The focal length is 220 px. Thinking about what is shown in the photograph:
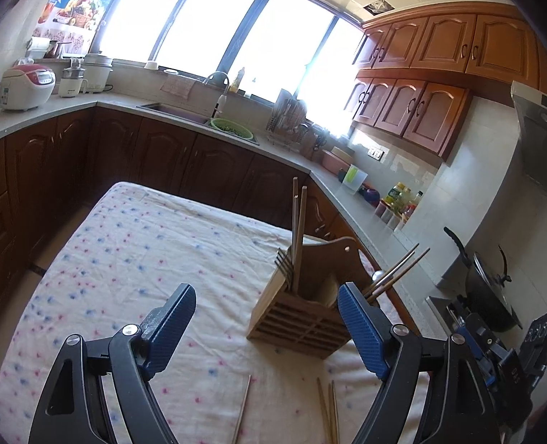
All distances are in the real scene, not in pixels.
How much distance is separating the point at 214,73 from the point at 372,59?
1.187 m

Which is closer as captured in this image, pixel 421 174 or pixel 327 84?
pixel 421 174

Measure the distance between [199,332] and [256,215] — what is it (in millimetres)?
1198

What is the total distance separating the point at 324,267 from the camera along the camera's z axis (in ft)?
0.975

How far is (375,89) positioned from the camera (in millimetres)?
1312

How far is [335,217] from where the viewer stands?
982mm

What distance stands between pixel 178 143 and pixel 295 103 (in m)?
0.860

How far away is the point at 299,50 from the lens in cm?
150.6

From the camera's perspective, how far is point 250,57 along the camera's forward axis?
147.9cm

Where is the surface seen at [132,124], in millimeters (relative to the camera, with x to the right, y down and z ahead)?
(-789, -558, 984)

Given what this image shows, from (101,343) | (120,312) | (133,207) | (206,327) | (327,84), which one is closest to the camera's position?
(101,343)

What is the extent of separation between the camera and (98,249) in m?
0.279

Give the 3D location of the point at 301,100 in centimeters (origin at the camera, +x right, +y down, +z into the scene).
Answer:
(21.6, -89.1, 145.8)

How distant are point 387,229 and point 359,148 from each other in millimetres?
1078

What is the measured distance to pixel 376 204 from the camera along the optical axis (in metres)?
1.351

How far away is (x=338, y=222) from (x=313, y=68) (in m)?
1.518

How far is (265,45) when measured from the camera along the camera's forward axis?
4.732 ft

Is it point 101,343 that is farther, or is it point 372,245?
point 372,245

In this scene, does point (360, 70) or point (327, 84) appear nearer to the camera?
point (360, 70)

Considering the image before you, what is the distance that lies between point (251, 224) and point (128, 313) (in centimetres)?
37.2

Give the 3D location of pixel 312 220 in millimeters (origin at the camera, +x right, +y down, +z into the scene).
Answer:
(202, -7, 1160)

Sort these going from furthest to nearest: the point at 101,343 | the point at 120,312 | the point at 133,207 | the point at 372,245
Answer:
1. the point at 372,245
2. the point at 133,207
3. the point at 120,312
4. the point at 101,343

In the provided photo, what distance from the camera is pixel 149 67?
123.2cm
